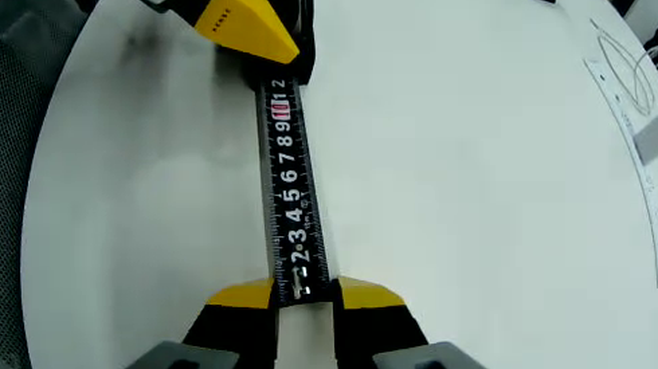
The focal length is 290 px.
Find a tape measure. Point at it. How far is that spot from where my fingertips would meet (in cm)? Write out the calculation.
Where the fingertips would meet: at (305, 275), depth ≈ 12.5 cm
Tape measure: at (293, 226), depth ≈ 12.4 cm
Forward = object depth - fingertip depth = 12.4 - 12.5 = -0.1 cm
Right of the fingertips ≈ -0.6 cm
Down from the fingertips ≈ -2.6 cm
Distance = sqrt(forward^2 + right^2 + down^2) = sqrt((-0.1)^2 + (-0.6)^2 + (-2.6)^2) = 2.7 cm
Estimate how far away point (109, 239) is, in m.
0.134
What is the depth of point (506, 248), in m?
0.125
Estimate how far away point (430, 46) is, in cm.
19.5
